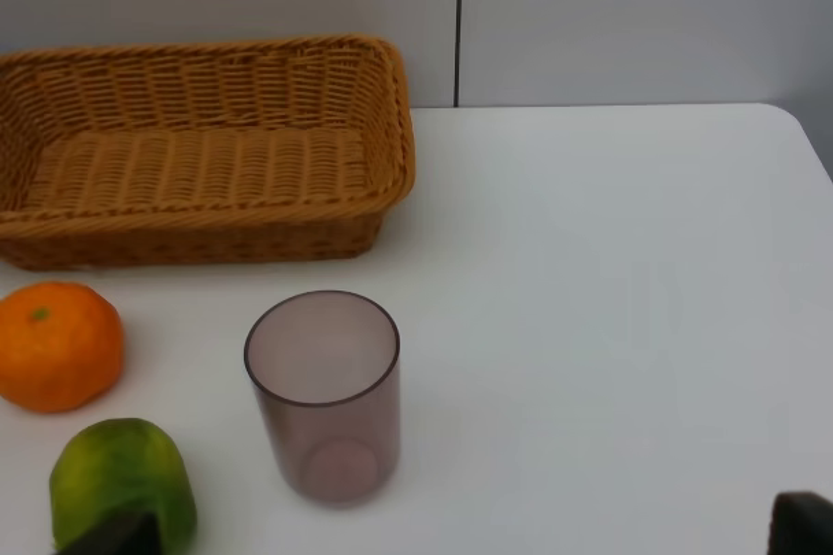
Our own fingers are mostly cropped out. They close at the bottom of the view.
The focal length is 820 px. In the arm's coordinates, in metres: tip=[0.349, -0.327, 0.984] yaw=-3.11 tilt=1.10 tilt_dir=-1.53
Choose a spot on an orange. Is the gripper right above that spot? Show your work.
Orange: pixel (62, 340)
Spot straight below the gripper: below the image
Error right in the image ~ -0.201 m
Error up in the image ~ 0.225 m
Image right, in the arm's axes = (cos(yaw), sin(yaw)) = (cos(-3.11), sin(-3.11)) = (-1.000, -0.032)
Image up, in the arm's axes = (-sin(yaw), cos(yaw)) = (0.032, -1.000)
Move = error right * image right + error up * image up = -0.201 * (-1.000, -0.032) + 0.225 * (0.032, -1.000) = (0.208, -0.219) m
New position = tip + move = (0.349, -0.327) + (0.208, -0.219) = (0.557, -0.546) m
Distance to move = sqrt(0.208**2 + (-0.219)**2) = 0.302 m
Lined up (within 0.02 m)? 0.302 >= 0.02, so no
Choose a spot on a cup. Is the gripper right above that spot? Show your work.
Cup: pixel (321, 354)
Spot straight below the gripper: below the image
Error right in the image ~ -0.064 m
Error up in the image ~ 0.203 m
Image right, in the arm's axes = (cos(yaw), sin(yaw)) = (cos(-3.11), sin(-3.11)) = (-1.000, -0.032)
Image up, in the arm's axes = (-sin(yaw), cos(yaw)) = (0.032, -1.000)
Move = error right * image right + error up * image up = -0.064 * (-1.000, -0.032) + 0.203 * (0.032, -1.000) = (0.070, -0.201) m
New position = tip + move = (0.349, -0.327) + (0.070, -0.201) = (0.419, -0.528) m
Distance to move = sqrt(0.070**2 + (-0.201)**2) = 0.213 m
Lined up (within 0.02 m)? 0.213 >= 0.02, so no
